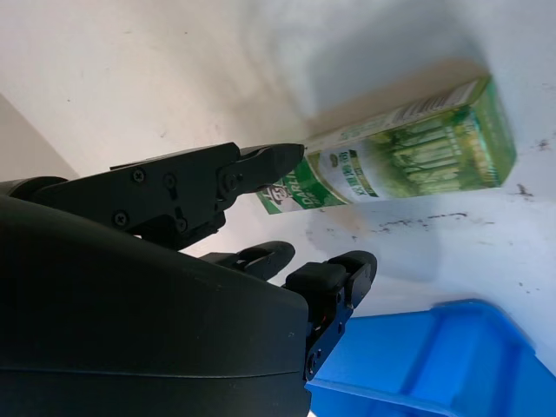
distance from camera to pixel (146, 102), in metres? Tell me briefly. Pixel (146, 102) sits 0.304 metres from the camera.
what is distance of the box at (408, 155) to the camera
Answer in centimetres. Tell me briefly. Seen from the camera, the box at (408, 155) lies at a depth of 14.2 centimetres.
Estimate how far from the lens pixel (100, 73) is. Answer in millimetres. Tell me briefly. Measured from the camera, pixel (100, 73) is 321 millimetres away.
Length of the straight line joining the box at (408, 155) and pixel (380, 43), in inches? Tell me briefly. The Euclidean distance from the box at (408, 155) to pixel (380, 43) measures 2.2 inches.
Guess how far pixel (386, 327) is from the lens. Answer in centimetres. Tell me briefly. The estimated depth of pixel (386, 327) from the camera is 28.2 centimetres.
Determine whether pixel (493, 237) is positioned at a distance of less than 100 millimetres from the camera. no
